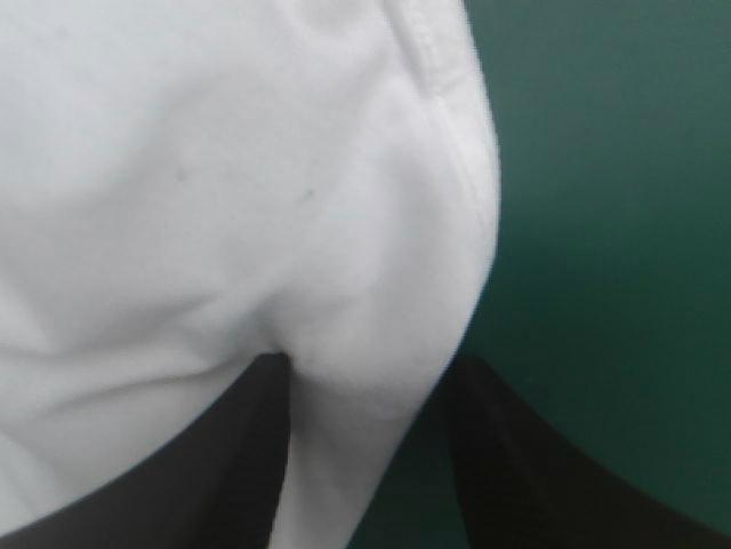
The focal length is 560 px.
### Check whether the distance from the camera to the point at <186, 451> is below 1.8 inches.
No.

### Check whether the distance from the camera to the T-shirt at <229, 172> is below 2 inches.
No.

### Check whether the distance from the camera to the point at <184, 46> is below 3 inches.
No.

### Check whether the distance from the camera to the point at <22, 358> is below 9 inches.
Yes.

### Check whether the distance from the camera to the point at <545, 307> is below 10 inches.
Yes.

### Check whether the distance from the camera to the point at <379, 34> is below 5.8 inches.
Yes.

